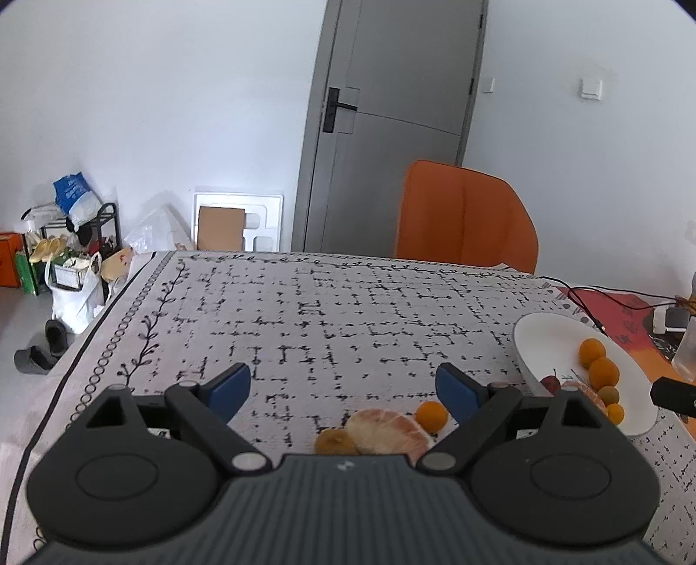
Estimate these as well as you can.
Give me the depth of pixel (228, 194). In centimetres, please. 151.9 cm, roughly.
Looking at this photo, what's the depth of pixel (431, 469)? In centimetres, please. 5.6 cm or so.
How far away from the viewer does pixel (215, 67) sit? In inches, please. It's about 47.4 in away.
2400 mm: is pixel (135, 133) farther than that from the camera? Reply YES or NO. NO.
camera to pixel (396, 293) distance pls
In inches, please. It's about 16.1 in away.
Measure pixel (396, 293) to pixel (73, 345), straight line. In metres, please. 0.378 m
